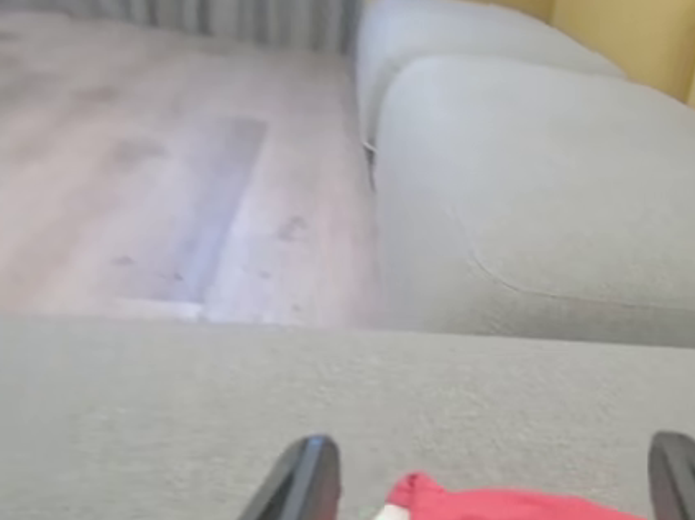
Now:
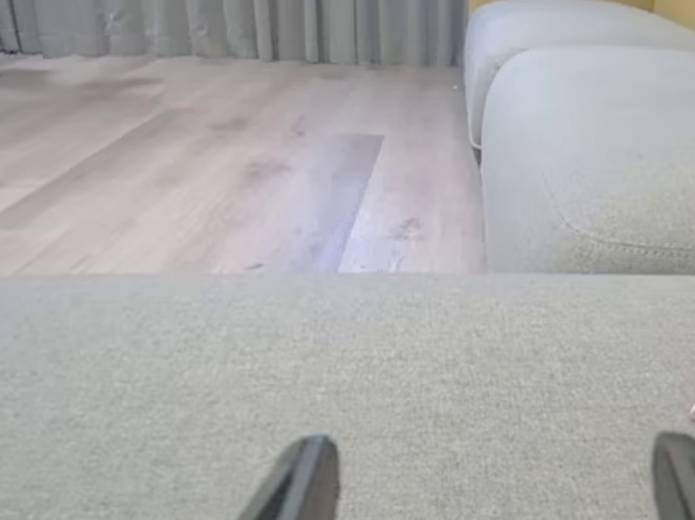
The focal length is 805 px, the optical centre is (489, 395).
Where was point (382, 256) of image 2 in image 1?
[264, 257]
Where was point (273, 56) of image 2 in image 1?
[149, 22]
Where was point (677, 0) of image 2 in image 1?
[576, 16]
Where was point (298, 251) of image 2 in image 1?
[172, 246]
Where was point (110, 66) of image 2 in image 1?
out of view
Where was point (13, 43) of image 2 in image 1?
out of view
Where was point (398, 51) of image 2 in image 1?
[286, 31]
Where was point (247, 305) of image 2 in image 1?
[131, 377]
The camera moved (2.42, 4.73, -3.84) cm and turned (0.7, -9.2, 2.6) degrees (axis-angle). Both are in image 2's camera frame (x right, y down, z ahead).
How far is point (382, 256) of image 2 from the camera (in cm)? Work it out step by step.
Same point in image 1: (264, 257)
Lens distortion: small
Without the rotation = (264, 257) rotated by (-0.7, 9.2, -2.6) degrees = (393, 278)
Disparity in y = 278 - 256 = 22 px
Pixels from centre = 278 - 395 = -117 px
Depth = (focal length * move down - pixels from centre * move ahead) / disparity = (805 * 4.73 - (-117) * (-3.84)) / 22 = (3807.65 - 449.28) / 22 = 3358.37 / 22 = 152.7 cm
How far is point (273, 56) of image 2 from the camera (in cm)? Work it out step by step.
Same point in image 1: (149, 22)
Lens distortion: small
Without the rotation = (149, 22) rotated by (-0.7, 9.2, -2.6) degrees = (279, 65)
Disparity in y = 65 - 56 = 9 px, too small to triangulate
Estimated depth ≈ 347.5 cm
